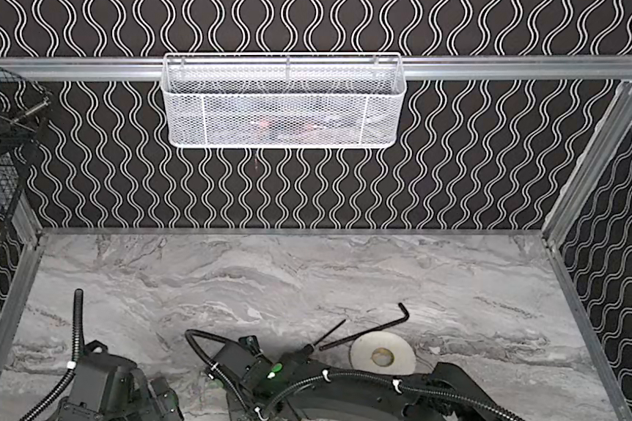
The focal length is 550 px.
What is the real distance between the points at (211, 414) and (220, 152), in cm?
52.2
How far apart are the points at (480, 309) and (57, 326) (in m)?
0.837
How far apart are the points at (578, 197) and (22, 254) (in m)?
1.223
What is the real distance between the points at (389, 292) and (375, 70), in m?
0.431
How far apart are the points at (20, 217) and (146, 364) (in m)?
0.471
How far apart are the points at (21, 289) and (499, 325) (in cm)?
97.3
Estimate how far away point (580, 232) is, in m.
1.176
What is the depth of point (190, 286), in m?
1.130
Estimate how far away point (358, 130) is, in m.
0.908
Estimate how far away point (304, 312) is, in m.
1.089
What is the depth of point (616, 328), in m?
1.040
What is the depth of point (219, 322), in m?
1.069
